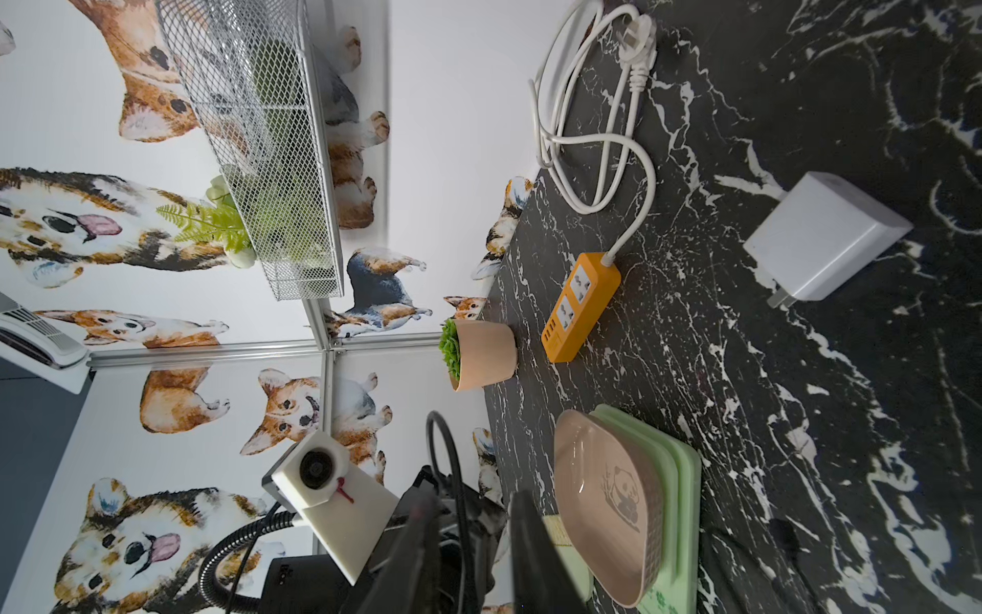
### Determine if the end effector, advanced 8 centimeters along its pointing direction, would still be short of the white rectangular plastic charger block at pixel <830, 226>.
Yep.

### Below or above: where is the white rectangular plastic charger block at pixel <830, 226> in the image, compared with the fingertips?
Above.

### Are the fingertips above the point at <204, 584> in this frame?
Yep.

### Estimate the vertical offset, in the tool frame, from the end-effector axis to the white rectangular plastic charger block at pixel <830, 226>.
4.3 centimeters up.

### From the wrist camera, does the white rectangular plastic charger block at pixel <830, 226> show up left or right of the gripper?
Right.

